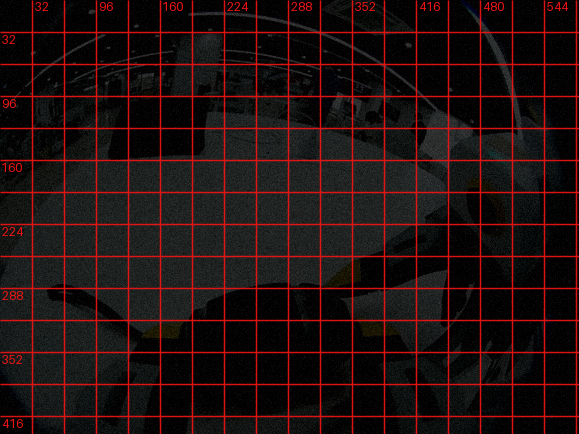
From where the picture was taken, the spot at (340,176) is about 0.421 metres away.
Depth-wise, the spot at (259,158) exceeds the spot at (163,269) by 0.236 metres.
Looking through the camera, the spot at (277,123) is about 0.755 metres away.
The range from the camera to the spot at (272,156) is 0.408 metres.
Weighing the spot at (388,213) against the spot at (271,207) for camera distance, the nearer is the spot at (271,207).
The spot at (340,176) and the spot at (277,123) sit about 0.501 metres from each other.
